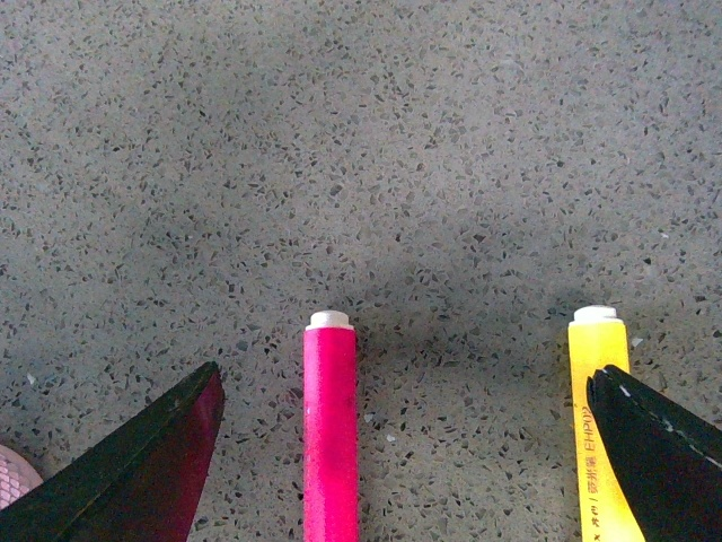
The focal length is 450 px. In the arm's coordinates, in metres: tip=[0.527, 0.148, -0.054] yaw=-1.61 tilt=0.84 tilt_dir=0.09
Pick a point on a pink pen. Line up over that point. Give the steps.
Pink pen: at (329, 338)
Where the gripper would land: (403, 388)
Gap right in the picture ≈ -0.021 m
Gap up in the picture ≈ 0.013 m
Picture right, in the arm's axes = (cos(yaw), sin(yaw)) = (cos(-1.61), sin(-1.61)) = (-0.039, -0.999)
Picture up, in the arm's axes = (-sin(yaw), cos(yaw)) = (0.999, -0.039)
Move = gap right × picture right + gap up × picture up = -0.021 × (-0.039, -0.999) + 0.013 × (0.999, -0.039) = (0.014, 0.020) m
New position = tip + move = (0.527, 0.148) + (0.014, 0.020) = (0.541, 0.168) m
Distance to move = √(0.014² + 0.020²) = 0.024 m
Lined up before moving (within 0.02 m)? 0.024 ≥ 0.02, so no
